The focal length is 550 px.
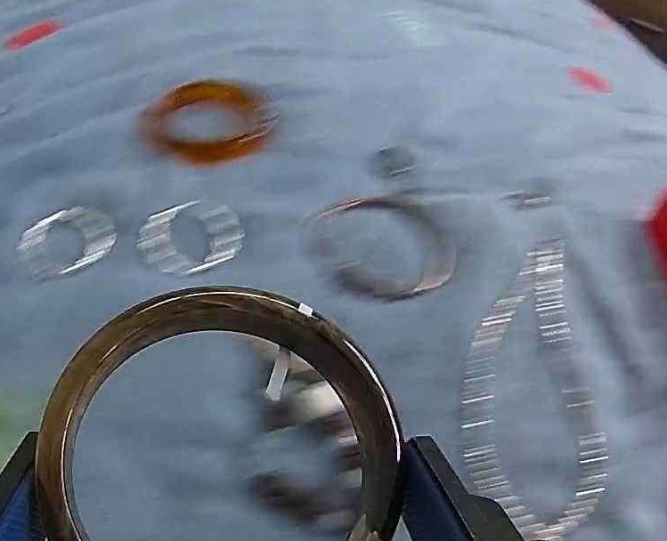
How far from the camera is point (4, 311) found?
0.218 m

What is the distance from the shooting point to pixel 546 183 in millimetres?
361

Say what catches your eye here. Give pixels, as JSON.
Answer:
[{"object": "dark brown bangle", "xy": [217, 304]}]

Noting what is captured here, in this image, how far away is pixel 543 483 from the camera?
0.220 meters

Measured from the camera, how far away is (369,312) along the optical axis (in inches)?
10.35

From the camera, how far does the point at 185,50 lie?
387mm

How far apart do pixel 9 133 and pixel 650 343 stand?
0.408 meters

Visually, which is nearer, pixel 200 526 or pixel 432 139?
pixel 200 526

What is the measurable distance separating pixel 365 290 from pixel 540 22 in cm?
54.3

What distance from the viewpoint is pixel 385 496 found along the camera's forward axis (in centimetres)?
11.0

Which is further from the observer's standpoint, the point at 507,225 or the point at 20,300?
the point at 507,225

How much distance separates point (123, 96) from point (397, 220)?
0.644 feet

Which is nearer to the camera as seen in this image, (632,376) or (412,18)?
(632,376)

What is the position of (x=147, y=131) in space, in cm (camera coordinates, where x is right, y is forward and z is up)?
(-11.0, 31.3, 8.6)

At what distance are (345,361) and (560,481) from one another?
164 millimetres

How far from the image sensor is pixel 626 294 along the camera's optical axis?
11.96 inches

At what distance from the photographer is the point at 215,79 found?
0.356 meters

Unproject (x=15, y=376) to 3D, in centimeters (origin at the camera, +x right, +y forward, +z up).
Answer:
(-13.3, 20.1, -4.5)
